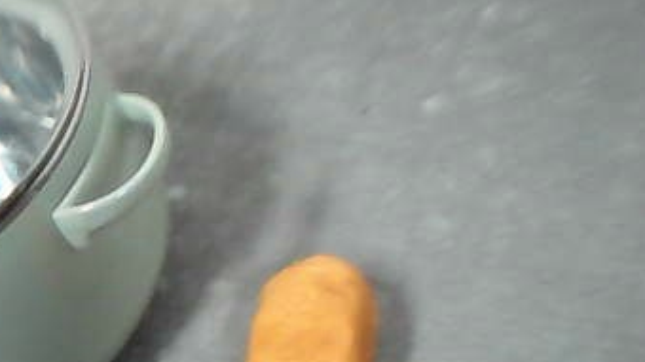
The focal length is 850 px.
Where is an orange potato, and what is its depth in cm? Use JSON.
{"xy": [310, 361], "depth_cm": 36.2}
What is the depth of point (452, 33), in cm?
52.9
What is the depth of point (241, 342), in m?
0.437
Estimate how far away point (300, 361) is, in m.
0.363
